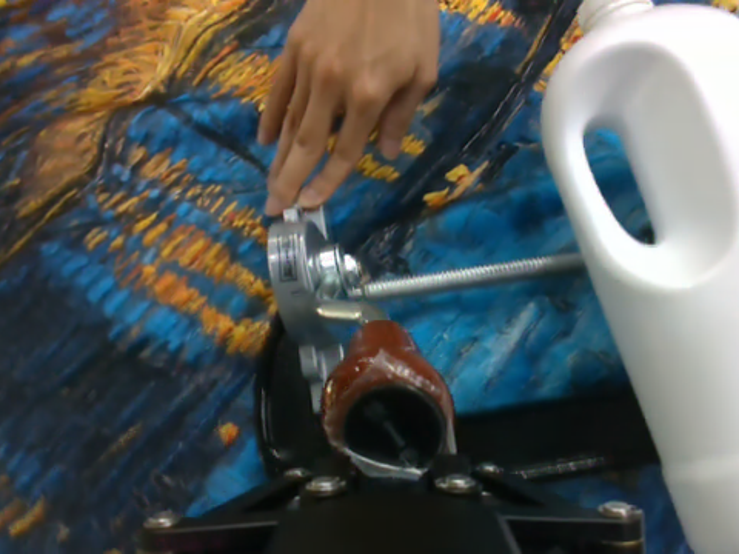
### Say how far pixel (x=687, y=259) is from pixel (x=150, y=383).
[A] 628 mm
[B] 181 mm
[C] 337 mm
C

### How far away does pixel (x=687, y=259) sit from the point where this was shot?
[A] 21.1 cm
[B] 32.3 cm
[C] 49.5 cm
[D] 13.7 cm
B

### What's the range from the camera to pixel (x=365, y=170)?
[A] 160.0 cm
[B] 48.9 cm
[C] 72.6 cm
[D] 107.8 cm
B

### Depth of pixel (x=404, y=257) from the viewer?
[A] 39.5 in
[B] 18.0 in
B

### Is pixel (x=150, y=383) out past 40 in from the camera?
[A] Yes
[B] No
B

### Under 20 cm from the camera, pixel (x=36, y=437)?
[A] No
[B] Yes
A

